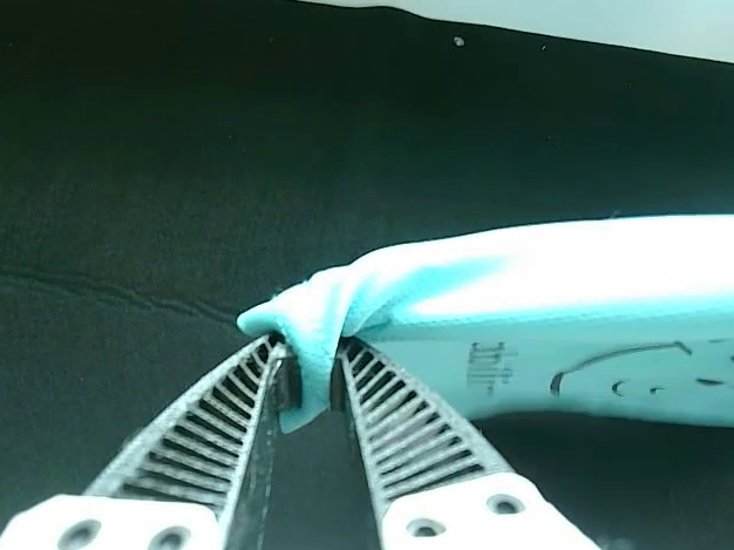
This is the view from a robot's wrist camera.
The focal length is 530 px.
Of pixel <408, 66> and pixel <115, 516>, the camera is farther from pixel <408, 66>.
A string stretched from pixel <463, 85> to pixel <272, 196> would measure 20cm.
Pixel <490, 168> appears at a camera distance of 44cm.
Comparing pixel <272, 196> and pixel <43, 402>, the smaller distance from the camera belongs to pixel <43, 402>.
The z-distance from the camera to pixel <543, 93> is 48cm.
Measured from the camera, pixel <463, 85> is 48cm away.
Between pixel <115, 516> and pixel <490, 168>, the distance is 42cm.
